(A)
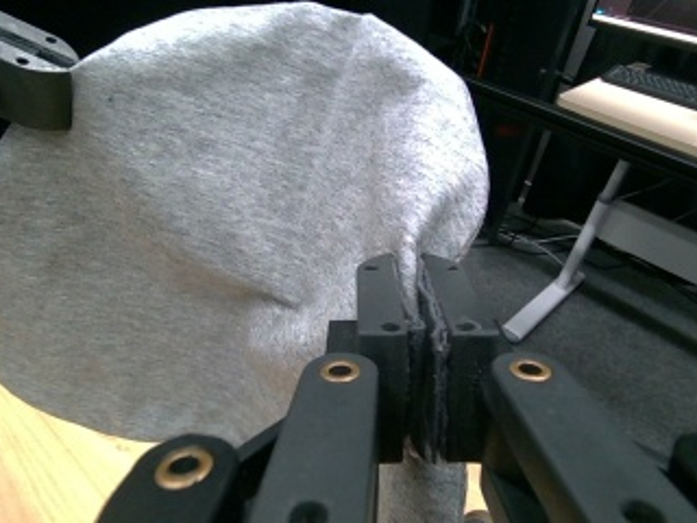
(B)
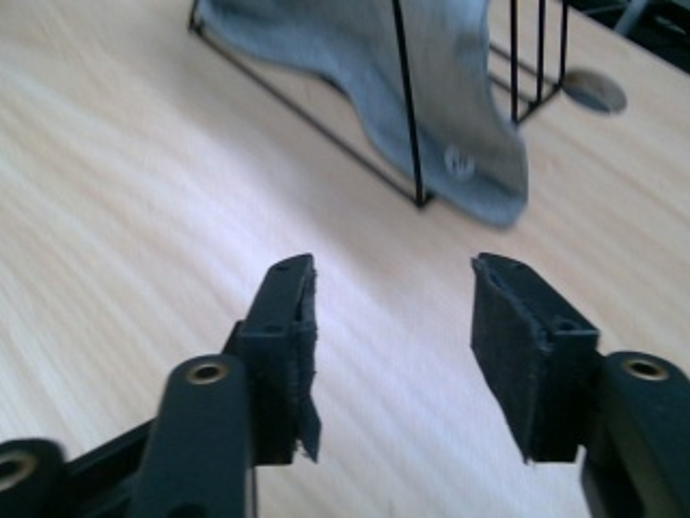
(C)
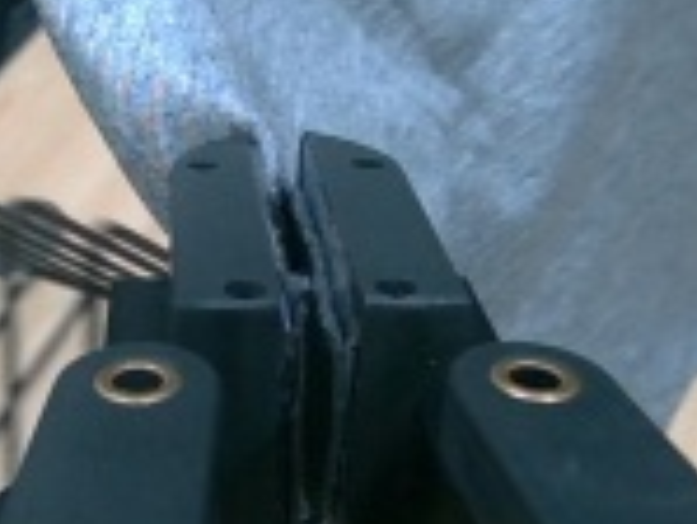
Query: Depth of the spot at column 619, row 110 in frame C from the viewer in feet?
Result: 0.7
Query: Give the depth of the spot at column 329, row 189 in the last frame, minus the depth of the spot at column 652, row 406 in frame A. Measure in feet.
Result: -3.8
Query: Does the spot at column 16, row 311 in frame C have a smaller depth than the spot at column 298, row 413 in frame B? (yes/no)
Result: no
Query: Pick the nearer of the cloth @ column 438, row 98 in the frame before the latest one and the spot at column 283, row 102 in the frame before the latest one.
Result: cloth @ column 438, row 98 in the frame before the latest one
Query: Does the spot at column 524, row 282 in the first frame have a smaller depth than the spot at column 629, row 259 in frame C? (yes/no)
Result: no
